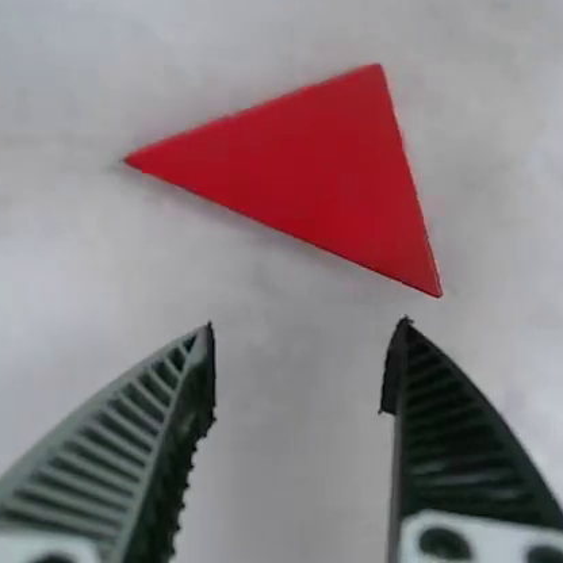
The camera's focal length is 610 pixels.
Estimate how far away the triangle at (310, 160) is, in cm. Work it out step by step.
Actual size: about 4.4 cm
Edge pixels: (281, 230), (350, 70)
Size in pixels = sqrt((350 - 281)^2 + (230 - 70)^2) = 174 px
Distance from the camera = focal length * actual size / size in pixels = 610 * 4.4 / 174 = 15.4 cm
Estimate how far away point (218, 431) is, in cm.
18.9
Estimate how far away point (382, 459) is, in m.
0.192
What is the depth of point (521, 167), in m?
0.165
